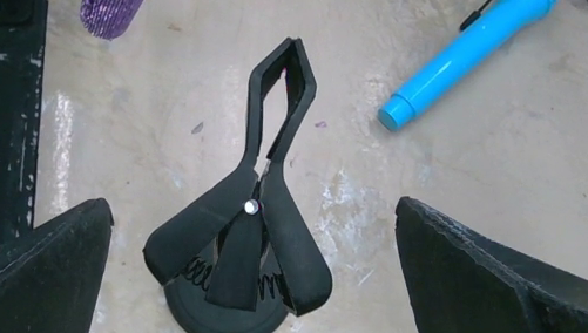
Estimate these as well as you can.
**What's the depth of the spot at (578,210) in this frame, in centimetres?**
49.0

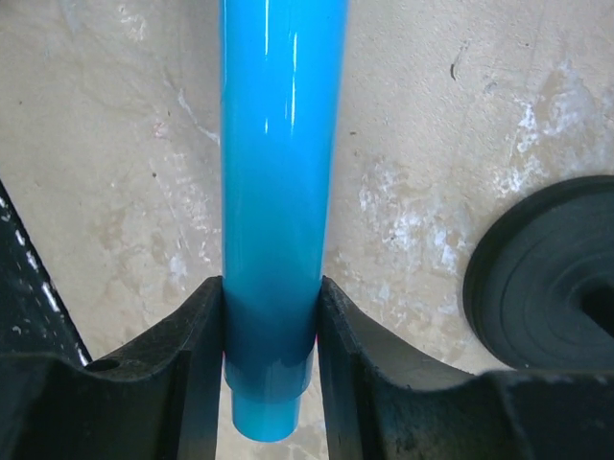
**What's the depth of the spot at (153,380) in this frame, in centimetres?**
5.9

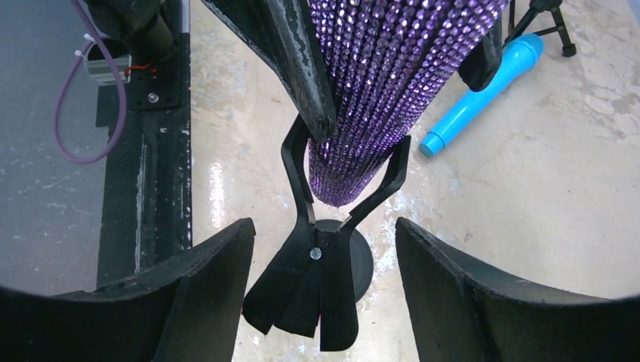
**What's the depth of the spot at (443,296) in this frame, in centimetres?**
8.9

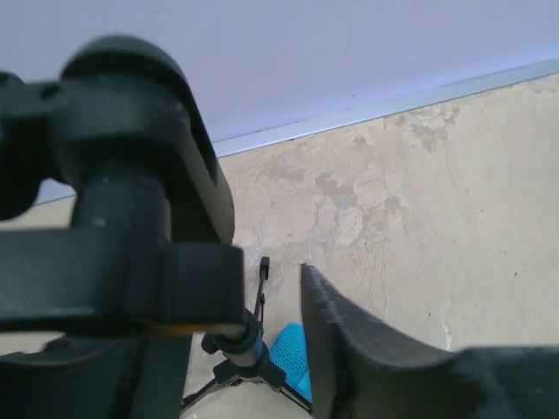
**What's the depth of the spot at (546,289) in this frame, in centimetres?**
32.3

